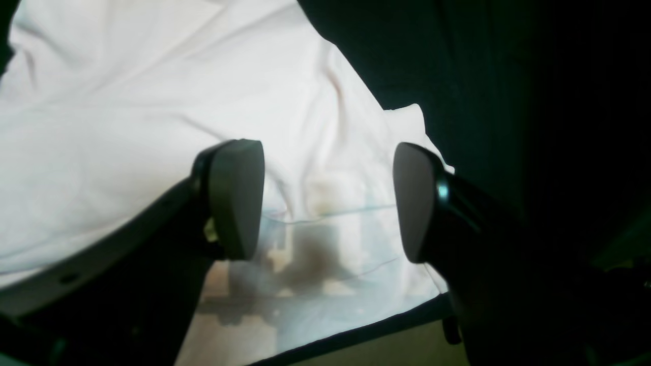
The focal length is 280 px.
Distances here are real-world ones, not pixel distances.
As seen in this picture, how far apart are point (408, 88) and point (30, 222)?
11.33 inches

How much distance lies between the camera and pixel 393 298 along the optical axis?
231 mm

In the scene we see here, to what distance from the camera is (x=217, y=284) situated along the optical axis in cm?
20.8

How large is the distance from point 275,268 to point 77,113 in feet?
0.57

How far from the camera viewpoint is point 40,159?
18.3cm

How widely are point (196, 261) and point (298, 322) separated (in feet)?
0.53

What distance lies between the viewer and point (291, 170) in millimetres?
211

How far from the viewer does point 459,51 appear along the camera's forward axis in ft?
0.77

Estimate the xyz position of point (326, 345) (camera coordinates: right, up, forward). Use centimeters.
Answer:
(0.0, -13.1, 22.5)

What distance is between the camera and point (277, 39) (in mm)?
206

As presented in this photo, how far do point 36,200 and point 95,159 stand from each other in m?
0.05

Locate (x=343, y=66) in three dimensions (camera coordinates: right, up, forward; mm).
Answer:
(13, 91, 216)

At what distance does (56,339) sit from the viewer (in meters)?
0.04

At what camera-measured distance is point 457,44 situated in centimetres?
23.3

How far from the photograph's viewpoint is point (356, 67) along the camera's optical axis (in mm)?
218

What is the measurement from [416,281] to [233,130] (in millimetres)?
190

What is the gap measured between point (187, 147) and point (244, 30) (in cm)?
9.4

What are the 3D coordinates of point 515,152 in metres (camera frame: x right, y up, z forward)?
(0.169, 0.028, 0.247)
